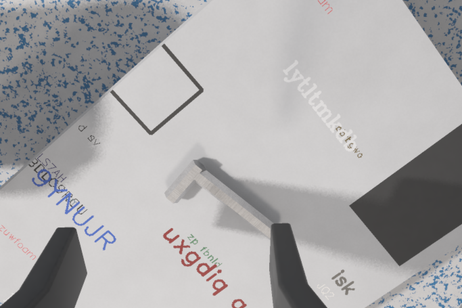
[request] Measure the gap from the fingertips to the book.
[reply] 6.1 centimetres
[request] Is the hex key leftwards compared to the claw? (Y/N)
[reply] N
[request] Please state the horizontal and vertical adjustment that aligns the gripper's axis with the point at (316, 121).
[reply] 5.2 centimetres to the right, 2.5 centimetres up
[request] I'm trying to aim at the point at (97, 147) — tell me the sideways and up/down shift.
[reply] 3.5 centimetres to the left, 1.5 centimetres up
